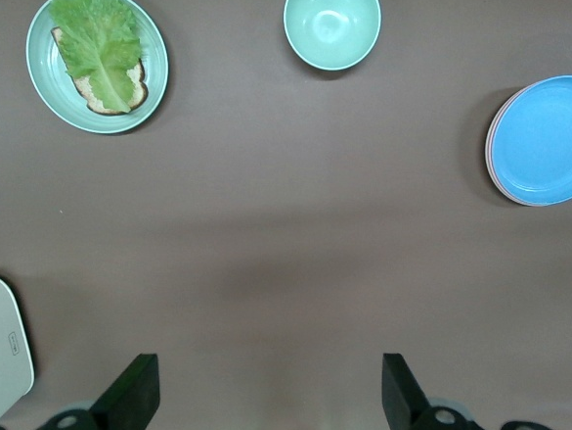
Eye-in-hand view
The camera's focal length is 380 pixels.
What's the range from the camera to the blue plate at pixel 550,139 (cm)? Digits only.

60.0

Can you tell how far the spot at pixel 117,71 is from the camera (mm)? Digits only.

553

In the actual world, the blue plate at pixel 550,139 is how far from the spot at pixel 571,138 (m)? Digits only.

0.034

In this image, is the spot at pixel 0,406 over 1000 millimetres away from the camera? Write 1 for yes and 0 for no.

0

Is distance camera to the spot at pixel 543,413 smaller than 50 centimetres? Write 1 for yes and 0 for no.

0

